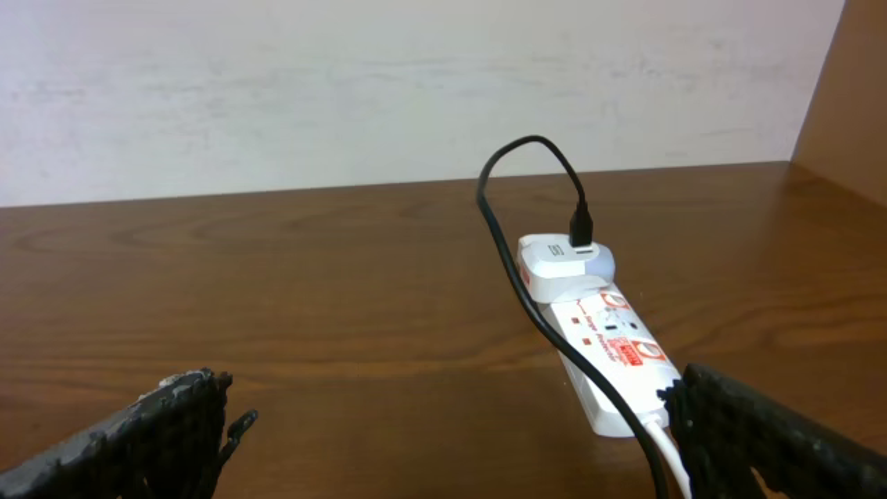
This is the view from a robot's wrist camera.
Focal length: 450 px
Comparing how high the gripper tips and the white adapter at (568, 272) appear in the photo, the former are lower.
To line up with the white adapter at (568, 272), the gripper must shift right.
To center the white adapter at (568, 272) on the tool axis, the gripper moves 9.5 cm right and 8.6 cm down.
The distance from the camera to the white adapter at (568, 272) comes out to 33.7 cm.
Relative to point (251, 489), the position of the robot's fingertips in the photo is higher.
